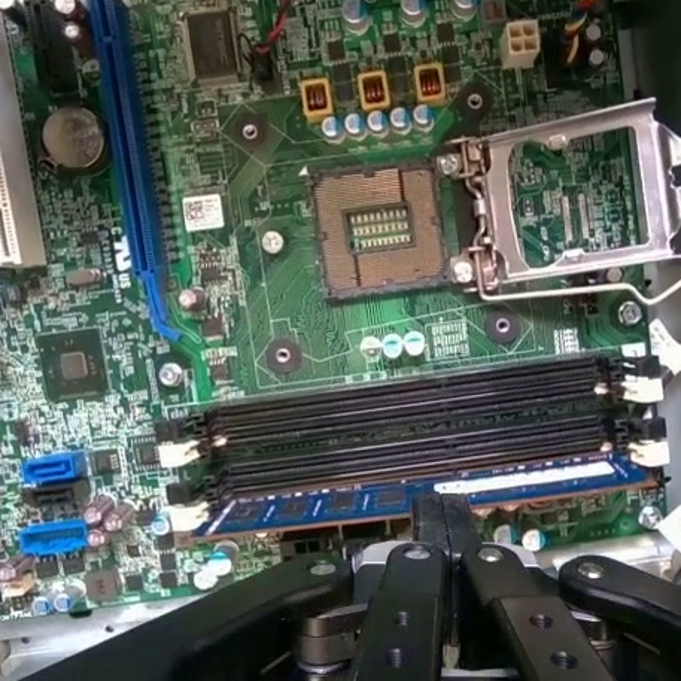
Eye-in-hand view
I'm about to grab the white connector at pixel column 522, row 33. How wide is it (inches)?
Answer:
0.5 inches
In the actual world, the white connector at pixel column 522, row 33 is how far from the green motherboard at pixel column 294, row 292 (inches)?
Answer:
4.3 inches
